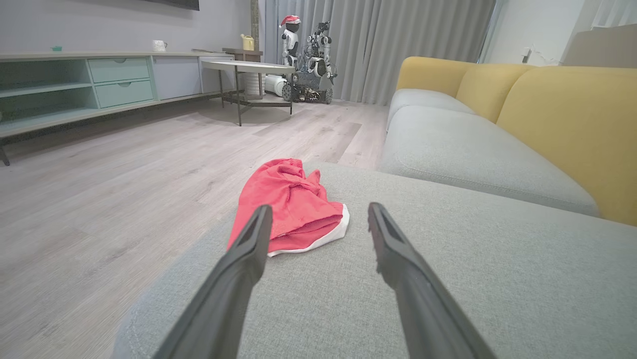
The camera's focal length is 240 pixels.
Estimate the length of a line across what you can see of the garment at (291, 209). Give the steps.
Actual span ≈ 16.4 cm
Edges: (239, 198), (348, 221)
Span in the image = √((348 − 239)² + (221 − 198)²) = 111 px
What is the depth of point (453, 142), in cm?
81.1
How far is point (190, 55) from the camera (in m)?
1.993
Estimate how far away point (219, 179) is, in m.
1.205
